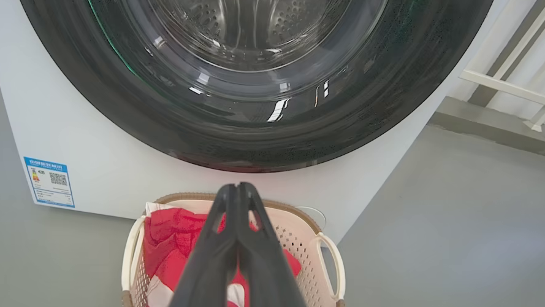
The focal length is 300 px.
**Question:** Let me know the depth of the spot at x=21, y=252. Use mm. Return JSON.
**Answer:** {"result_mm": 426}

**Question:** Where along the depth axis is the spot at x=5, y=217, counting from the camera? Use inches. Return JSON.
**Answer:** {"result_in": 17.8}

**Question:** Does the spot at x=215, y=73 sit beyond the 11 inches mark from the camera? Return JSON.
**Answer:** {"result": true}

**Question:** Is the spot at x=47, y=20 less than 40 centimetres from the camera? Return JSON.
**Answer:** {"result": true}

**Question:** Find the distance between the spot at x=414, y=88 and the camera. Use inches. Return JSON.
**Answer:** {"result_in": 13.6}

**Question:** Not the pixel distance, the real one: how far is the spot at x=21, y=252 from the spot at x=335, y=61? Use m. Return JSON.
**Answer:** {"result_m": 0.535}

